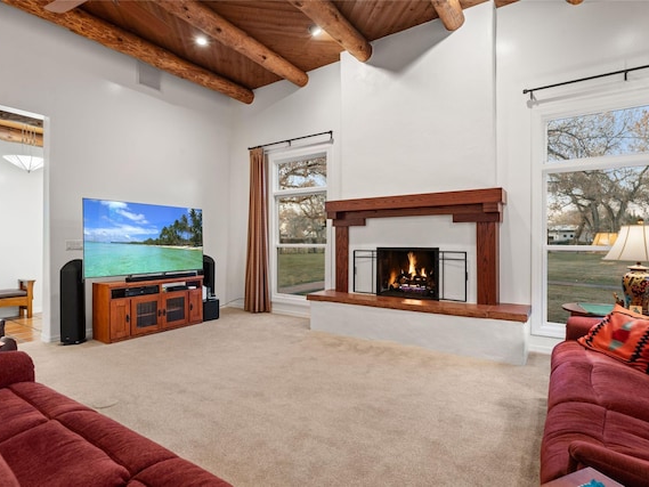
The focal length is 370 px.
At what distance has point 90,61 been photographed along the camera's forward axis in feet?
14.6

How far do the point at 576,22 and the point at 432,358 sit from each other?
138 inches

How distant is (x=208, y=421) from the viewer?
2.26 metres

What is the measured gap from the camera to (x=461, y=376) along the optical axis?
2994 millimetres

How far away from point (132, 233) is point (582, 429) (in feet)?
15.5

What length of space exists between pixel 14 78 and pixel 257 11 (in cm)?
261

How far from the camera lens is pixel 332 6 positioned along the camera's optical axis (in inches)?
147

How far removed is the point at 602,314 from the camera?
273 centimetres

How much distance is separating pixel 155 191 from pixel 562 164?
4.91 meters

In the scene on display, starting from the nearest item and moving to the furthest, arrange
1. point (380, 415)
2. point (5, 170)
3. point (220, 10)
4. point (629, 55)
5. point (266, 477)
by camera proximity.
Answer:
point (266, 477) → point (380, 415) → point (629, 55) → point (220, 10) → point (5, 170)

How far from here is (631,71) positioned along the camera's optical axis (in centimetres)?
326

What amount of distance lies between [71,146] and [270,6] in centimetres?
274

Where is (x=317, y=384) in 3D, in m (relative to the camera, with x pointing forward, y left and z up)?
(2.82, 0.05, -1.08)

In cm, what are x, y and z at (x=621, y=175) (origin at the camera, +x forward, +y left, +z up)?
(344, -280, 65)

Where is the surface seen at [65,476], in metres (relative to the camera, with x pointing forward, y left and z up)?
(1.08, 0.75, -0.67)

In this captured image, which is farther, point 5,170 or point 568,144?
point 5,170

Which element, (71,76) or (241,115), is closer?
(71,76)

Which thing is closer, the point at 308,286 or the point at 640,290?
the point at 640,290

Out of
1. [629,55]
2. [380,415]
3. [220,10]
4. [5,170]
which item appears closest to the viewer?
[380,415]

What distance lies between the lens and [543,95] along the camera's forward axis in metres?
3.65

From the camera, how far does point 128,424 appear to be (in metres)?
2.23

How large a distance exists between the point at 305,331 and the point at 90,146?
11.1 feet

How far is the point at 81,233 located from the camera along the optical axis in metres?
4.35
